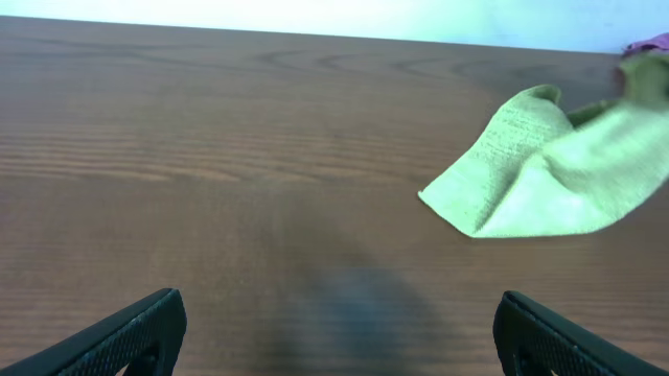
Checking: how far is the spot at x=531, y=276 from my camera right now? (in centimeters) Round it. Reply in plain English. The depth of the spot at x=531, y=276 is 27 cm.
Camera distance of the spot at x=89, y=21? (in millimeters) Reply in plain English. The spot at x=89, y=21 lies at roughly 528 mm from the camera.
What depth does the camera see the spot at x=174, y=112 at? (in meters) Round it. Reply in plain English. The depth of the spot at x=174, y=112 is 0.38 m.
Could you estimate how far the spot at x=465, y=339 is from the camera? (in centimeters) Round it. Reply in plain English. Measured from the camera, the spot at x=465, y=339 is 23 cm away.
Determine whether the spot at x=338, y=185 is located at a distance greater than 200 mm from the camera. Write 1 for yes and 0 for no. 1
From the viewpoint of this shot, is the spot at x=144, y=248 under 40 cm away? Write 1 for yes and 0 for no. 1
